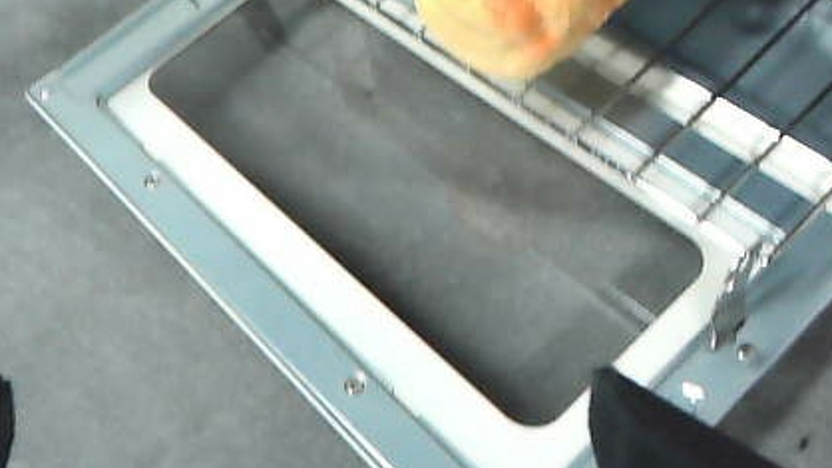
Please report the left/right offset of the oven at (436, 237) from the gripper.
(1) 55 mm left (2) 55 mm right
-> (2)
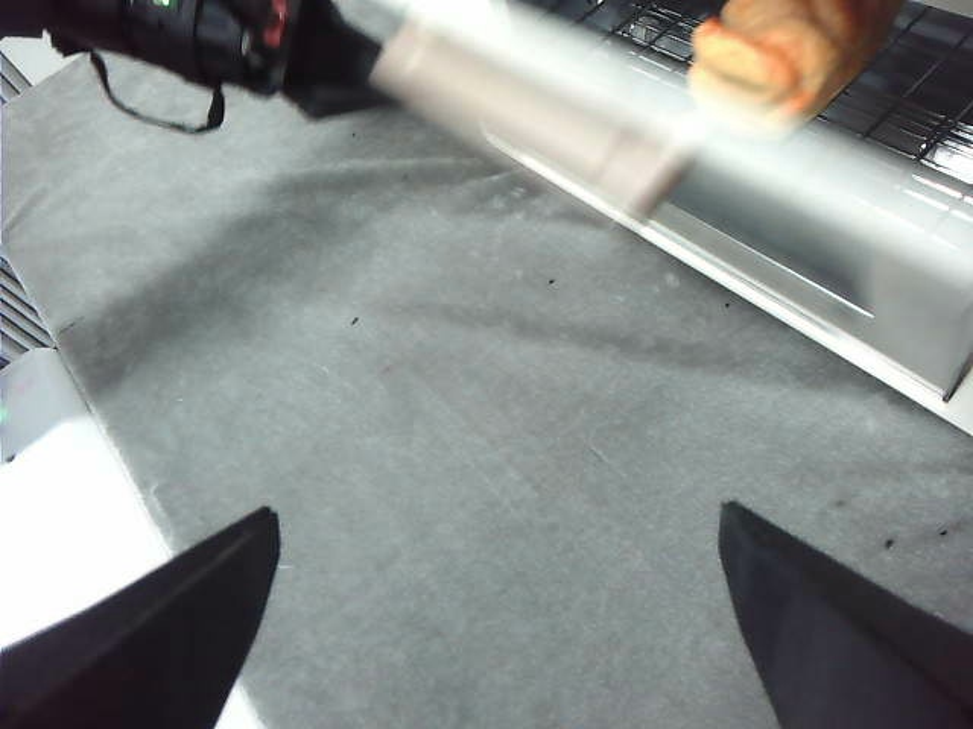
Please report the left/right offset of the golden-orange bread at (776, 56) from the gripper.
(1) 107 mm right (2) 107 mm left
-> (1)
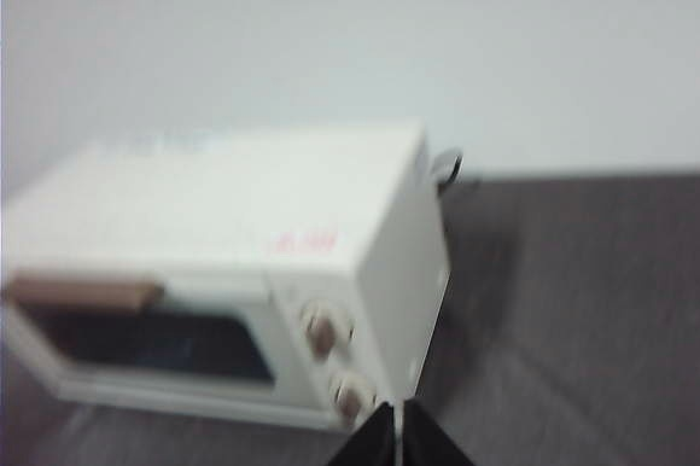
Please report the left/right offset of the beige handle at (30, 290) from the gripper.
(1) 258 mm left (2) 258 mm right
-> (1)
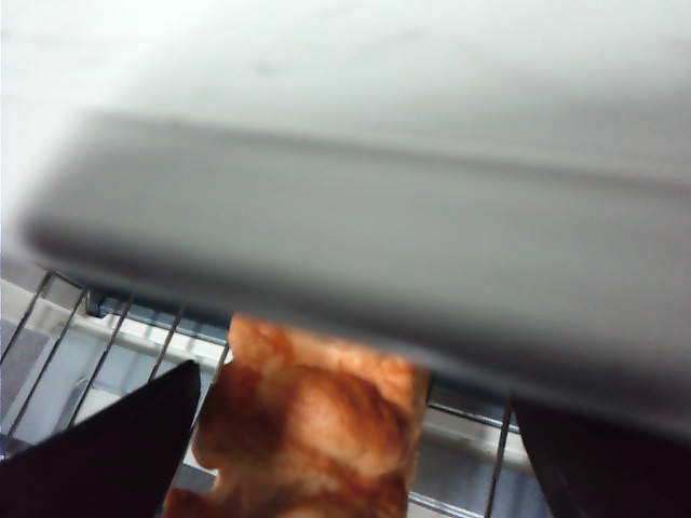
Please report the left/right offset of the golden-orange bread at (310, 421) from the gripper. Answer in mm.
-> 10 mm left
